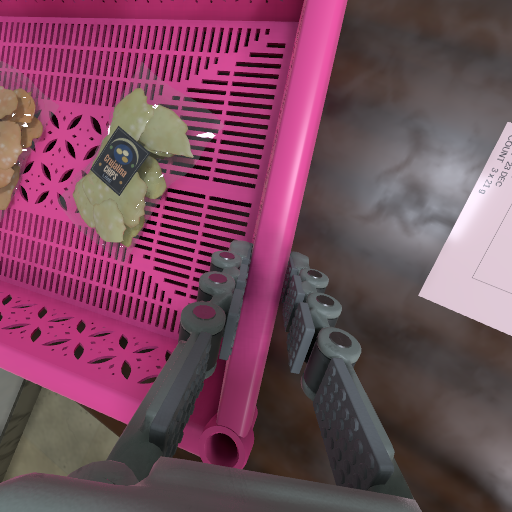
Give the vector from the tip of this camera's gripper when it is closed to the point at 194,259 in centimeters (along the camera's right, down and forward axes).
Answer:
(-5.3, -0.9, 6.2)

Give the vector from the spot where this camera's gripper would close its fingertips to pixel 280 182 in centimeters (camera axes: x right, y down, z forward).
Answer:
(0.7, -4.9, -1.0)

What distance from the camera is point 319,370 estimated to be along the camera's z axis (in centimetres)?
9.3

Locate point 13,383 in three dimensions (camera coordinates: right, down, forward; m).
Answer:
(-1.009, 0.530, 1.141)

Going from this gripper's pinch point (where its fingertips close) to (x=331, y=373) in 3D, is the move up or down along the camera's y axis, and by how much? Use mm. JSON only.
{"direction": "down", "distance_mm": 24}

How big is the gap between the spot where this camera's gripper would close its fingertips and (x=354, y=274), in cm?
8.9

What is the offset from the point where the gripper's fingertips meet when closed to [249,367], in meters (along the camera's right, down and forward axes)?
(-0.009, 0.047, -0.004)

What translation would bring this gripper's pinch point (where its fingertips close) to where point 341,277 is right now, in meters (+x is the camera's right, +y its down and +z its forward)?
(0.059, 0.004, 0.059)

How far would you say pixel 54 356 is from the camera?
7.40 inches

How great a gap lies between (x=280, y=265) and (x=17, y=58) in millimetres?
316

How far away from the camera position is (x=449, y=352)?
19.1 centimetres

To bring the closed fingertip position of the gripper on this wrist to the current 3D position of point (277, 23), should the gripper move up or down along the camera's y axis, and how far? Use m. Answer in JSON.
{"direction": "up", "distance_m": 0.174}

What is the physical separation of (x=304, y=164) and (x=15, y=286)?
0.29 metres

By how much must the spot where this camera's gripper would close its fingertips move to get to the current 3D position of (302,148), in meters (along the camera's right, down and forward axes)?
(0.018, -0.065, -0.013)

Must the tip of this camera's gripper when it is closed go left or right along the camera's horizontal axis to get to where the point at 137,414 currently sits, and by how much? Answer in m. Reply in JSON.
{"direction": "left", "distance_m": 0.033}

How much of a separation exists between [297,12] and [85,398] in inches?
11.24

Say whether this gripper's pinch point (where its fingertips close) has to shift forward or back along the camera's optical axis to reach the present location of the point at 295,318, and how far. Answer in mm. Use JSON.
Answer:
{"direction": "back", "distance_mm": 35}

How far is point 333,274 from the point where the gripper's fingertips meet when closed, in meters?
0.08

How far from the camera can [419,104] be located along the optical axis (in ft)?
0.63

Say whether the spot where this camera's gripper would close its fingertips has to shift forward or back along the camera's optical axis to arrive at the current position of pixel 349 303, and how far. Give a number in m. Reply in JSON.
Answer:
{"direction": "forward", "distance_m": 0.058}
